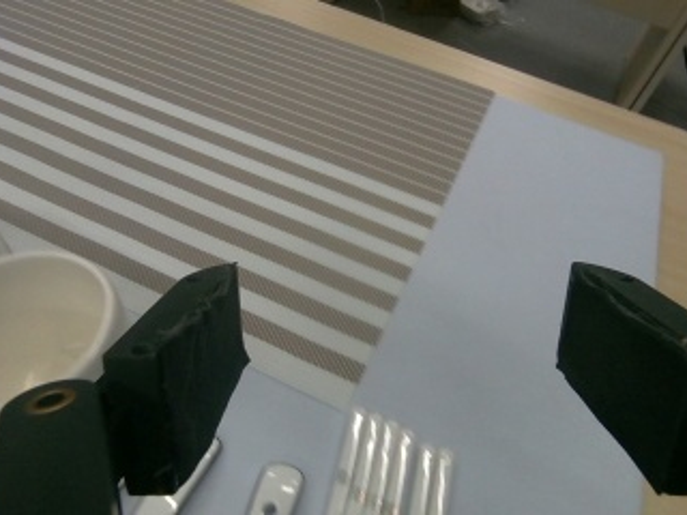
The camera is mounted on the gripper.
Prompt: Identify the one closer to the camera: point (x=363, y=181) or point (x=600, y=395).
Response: Point (x=600, y=395)

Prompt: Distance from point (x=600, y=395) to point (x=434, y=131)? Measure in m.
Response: About 0.295 m

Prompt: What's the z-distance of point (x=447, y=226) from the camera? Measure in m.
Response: About 0.296 m

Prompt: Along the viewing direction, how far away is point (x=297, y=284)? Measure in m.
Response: About 0.258 m

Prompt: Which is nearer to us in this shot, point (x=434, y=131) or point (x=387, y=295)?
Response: Point (x=387, y=295)

